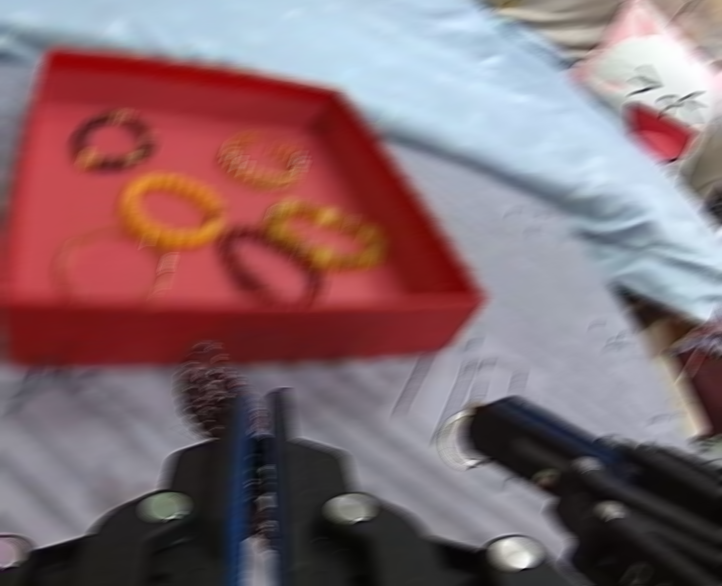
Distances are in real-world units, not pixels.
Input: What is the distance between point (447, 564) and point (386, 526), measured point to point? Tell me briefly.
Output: About 1.2 cm, straight-line.
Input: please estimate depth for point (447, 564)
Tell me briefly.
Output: It's about 7.5 cm away.
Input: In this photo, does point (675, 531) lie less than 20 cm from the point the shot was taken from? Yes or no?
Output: Yes.
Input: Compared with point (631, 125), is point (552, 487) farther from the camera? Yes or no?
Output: No.
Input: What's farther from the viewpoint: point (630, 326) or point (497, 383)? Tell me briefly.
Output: Point (630, 326) is more distant.
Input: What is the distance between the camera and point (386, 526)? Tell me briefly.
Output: Its depth is about 7.6 cm.
